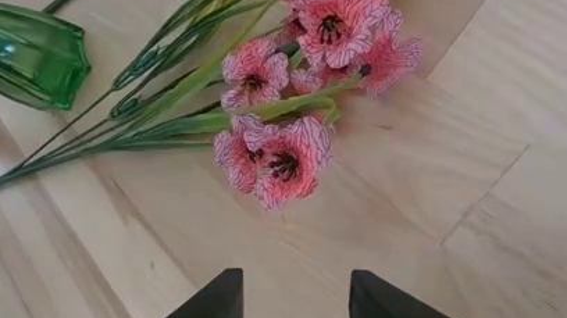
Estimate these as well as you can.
Operator: Must the end effector translate rightward to align with the red bloom near column 341, row 17?
Robot: Yes.
Operator: Shift the hand to face the green vase: how much over and up or down? (in cm) Roughly is fine. Don't use digits.
Robot: Left by sixteen centimetres and up by five centimetres.
Operator: In the tool frame, where vertically is the red bloom near column 341, row 17 compared with the gripper's line of pointing? (in cm) Roughly is fine. Don't use digits.
Robot: Up by six centimetres.
Operator: Would the gripper still be short of the red bloom near column 341, row 17 after advancing 15 centimetres in the direction it points?
Robot: No.
